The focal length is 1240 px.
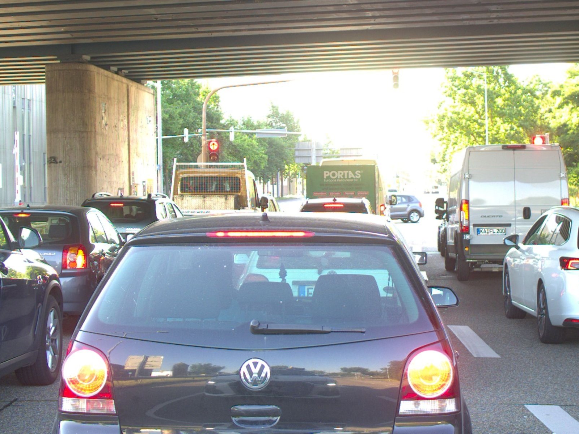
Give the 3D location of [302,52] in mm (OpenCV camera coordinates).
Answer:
(328, -4161, 31597)

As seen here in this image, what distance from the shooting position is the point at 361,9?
24019mm

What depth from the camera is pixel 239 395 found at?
4.31 m

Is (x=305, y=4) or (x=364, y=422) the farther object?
(x=305, y=4)

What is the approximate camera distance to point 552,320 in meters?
13.4

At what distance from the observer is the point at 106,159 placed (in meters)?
30.7

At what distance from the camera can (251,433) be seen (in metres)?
4.42

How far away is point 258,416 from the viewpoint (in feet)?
14.3

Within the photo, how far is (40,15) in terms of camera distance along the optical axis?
78.7 feet

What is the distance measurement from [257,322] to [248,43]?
26.0m

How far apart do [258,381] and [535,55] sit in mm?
29936

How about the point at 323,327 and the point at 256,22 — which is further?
the point at 256,22

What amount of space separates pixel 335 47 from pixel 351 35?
103 centimetres

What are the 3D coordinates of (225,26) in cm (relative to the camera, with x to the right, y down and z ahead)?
(-136, -400, 2625)

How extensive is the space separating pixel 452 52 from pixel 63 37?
10490 mm

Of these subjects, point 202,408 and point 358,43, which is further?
point 358,43

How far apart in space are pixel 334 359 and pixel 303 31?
23.3 meters

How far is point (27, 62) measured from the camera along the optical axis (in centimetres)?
3251

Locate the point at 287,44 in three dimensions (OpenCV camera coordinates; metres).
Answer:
(-0.05, -4.09, 29.61)

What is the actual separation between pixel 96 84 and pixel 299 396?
2668cm

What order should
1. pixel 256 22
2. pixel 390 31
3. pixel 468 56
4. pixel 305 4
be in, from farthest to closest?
pixel 468 56 → pixel 390 31 → pixel 256 22 → pixel 305 4

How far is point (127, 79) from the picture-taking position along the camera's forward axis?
109 feet

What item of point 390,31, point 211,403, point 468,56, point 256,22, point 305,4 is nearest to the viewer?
point 211,403
